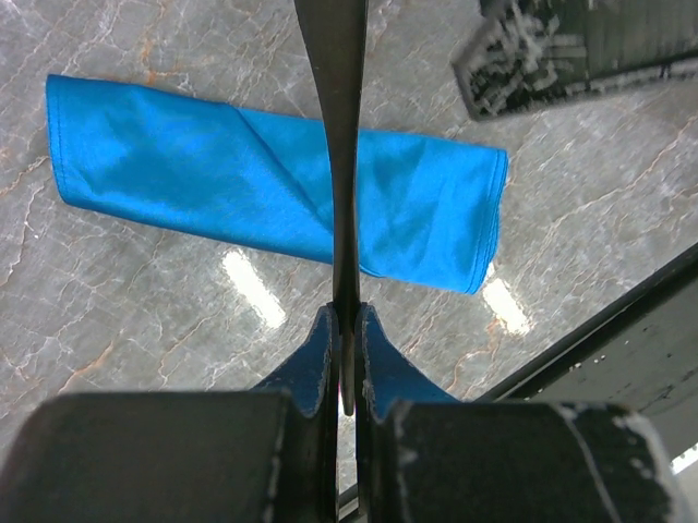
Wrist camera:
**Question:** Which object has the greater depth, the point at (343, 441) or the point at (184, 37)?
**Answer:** point at (184, 37)

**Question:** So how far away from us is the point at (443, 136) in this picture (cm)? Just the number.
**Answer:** 27.3

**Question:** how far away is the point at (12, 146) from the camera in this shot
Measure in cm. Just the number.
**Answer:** 25.1

